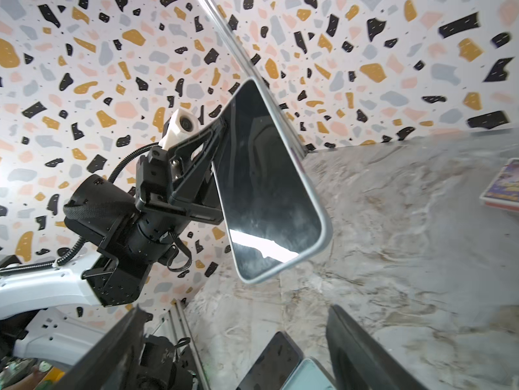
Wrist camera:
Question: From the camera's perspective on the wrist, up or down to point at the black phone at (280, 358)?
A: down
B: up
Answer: A

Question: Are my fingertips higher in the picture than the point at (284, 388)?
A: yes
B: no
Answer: A

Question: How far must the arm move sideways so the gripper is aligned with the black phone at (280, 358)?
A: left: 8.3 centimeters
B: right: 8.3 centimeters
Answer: B

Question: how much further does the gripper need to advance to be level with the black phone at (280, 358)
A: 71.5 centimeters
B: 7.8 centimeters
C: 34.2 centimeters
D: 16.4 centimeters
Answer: D

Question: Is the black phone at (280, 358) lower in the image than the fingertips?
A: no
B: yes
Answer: B

